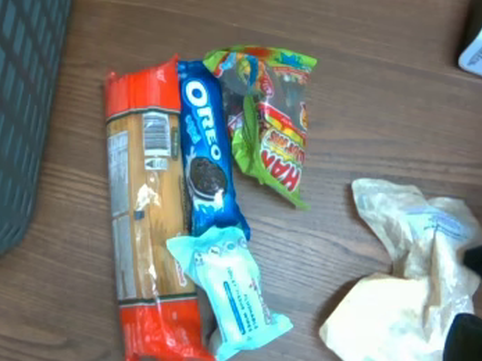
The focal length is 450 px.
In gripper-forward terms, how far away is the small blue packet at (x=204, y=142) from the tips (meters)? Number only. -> 0.348
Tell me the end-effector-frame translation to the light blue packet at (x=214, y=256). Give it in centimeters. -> right 1.2, then down 16.9, then forward 26.3
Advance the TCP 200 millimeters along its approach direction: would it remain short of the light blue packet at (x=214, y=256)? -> Yes
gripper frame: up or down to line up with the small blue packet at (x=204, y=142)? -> down
